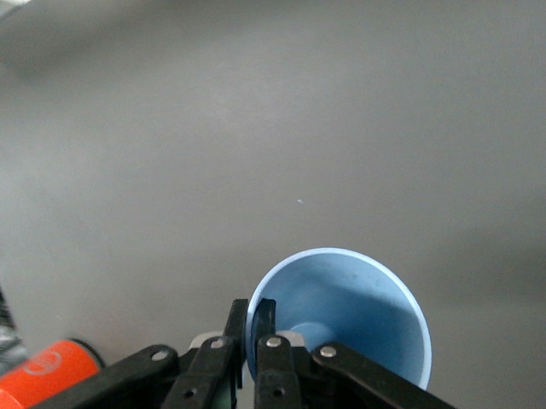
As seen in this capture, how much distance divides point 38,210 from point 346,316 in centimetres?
82.5

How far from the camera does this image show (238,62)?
50.3 cm

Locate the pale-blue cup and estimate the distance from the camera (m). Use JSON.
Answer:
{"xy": [358, 315], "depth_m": 0.189}

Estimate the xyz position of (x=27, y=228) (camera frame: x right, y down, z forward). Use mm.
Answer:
(-603, 50, 797)

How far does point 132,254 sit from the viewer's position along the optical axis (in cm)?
68.0

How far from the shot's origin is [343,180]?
483mm

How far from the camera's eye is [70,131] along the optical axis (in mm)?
670

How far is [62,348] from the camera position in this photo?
787mm

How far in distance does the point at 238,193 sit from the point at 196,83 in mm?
192

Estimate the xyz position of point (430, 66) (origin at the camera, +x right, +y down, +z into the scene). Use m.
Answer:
(0.193, -0.178, 0.410)

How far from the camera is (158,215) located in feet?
2.070

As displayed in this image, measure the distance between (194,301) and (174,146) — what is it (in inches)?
11.71

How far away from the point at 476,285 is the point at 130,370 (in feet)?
1.542

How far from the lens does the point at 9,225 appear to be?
2.693ft

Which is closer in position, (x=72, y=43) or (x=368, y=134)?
(x=368, y=134)

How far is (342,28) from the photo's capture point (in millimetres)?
439

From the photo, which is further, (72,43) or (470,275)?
(72,43)

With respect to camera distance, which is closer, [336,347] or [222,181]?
[336,347]
